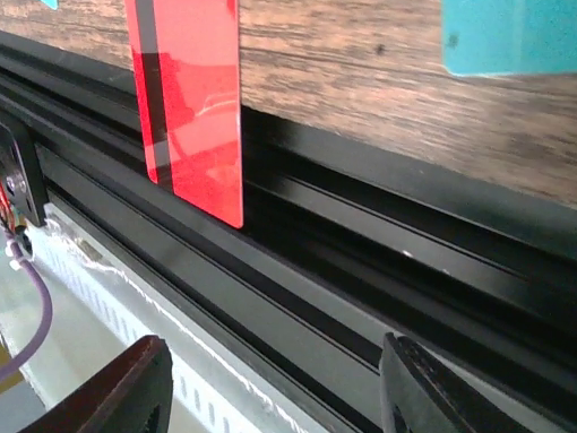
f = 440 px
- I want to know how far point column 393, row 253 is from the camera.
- 12.4 cm
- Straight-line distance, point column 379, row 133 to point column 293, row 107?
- 2.5 cm
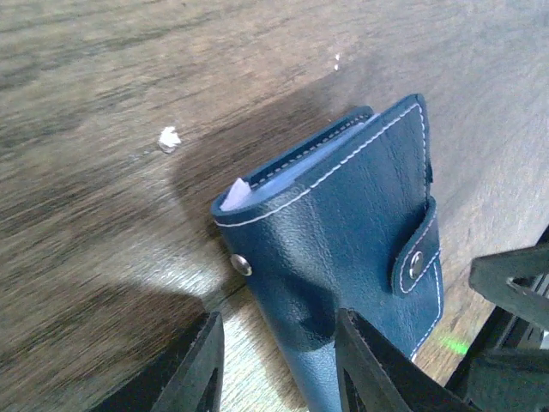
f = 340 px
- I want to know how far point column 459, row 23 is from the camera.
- 15.4 cm
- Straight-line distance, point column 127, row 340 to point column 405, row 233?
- 8.9 cm
